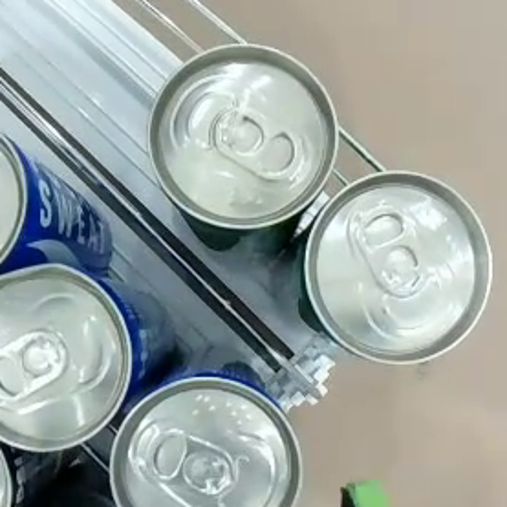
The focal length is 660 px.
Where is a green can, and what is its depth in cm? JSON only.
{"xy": [242, 132], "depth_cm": 17.5}
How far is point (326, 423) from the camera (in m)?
0.308
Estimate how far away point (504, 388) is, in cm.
30.0
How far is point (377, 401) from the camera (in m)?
0.306
